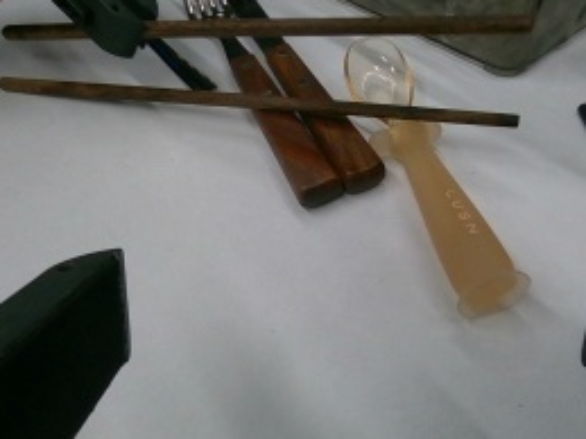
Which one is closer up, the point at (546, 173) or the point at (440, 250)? The point at (440, 250).
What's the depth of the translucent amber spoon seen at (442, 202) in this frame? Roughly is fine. 15 cm.
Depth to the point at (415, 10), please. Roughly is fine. 23 cm.
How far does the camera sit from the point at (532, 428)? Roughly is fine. 12 cm.
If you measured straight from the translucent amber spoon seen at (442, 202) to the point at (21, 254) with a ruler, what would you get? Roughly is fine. 15 cm.
